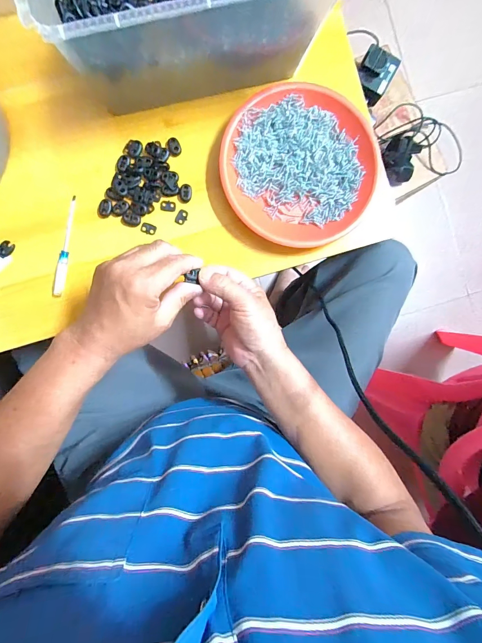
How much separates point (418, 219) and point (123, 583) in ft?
3.543

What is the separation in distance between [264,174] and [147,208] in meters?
0.153

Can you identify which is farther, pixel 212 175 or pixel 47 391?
pixel 212 175

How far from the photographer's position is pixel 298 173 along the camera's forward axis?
403 mm

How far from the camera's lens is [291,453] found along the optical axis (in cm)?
35.0

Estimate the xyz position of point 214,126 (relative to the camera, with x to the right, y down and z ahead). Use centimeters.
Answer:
(-3.4, -24.6, 40.2)

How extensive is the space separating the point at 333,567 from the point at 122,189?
1.376 feet

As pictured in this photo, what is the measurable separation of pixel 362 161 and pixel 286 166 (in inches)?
3.80

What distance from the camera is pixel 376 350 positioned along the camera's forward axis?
1.538 ft

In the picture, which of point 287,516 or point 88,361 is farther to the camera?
point 88,361

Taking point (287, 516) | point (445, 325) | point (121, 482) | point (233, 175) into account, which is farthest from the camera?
point (445, 325)

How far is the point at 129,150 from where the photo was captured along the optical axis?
0.396 metres

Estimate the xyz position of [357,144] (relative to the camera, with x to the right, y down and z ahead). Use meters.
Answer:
(0.147, -0.223, 0.403)

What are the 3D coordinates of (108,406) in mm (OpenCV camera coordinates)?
(-195, 126, 471)

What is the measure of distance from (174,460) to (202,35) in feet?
1.403

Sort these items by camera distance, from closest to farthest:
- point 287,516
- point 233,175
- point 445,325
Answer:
1. point 287,516
2. point 233,175
3. point 445,325

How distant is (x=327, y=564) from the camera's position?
20.6 centimetres

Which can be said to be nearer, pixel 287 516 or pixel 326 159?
pixel 287 516

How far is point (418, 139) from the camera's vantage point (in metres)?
0.701

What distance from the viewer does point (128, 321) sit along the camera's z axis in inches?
11.39

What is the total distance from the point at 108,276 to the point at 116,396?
25.5 cm

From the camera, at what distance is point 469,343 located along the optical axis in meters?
0.829

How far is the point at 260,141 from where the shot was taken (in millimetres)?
395
